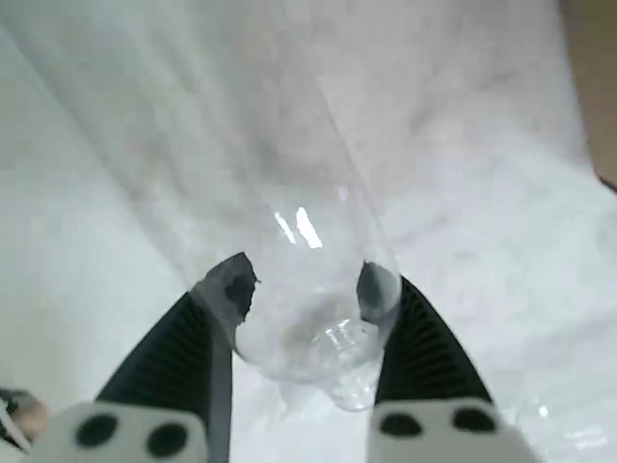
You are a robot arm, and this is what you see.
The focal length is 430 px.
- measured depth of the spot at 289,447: 19.5 cm
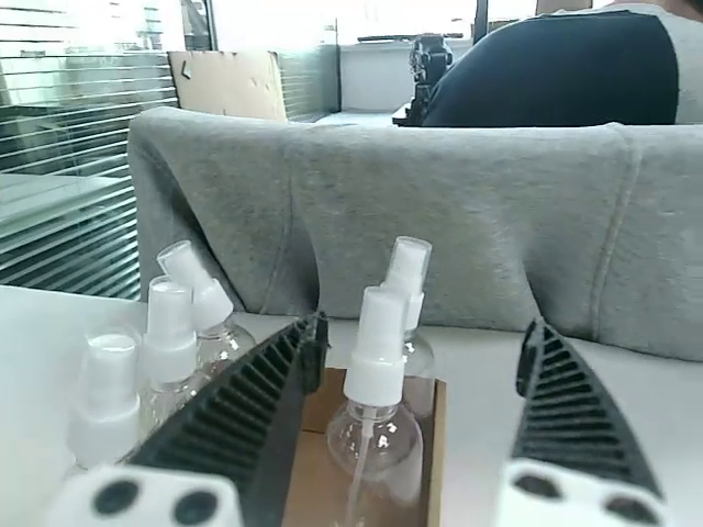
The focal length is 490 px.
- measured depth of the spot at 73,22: 96.0 cm
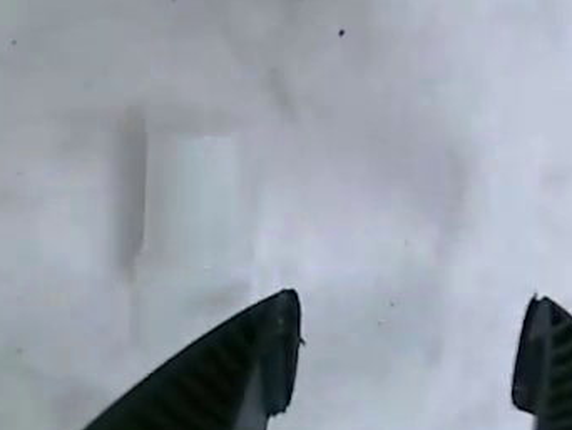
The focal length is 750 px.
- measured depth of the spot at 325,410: 15.6 cm
